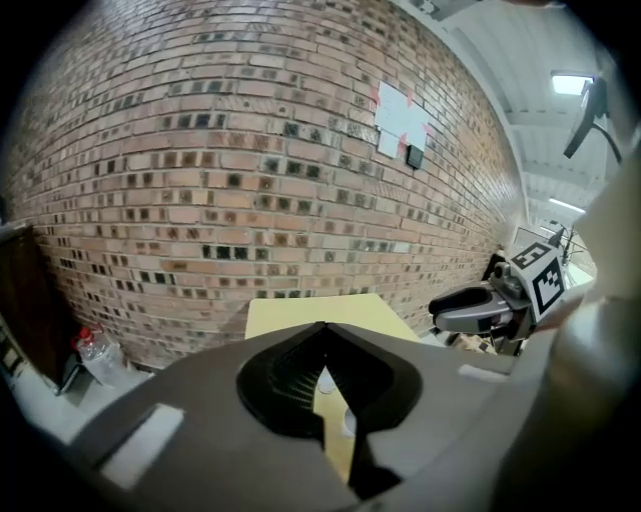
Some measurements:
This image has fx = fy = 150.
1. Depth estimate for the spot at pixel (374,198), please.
around 0.566m
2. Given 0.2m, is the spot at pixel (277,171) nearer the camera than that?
no
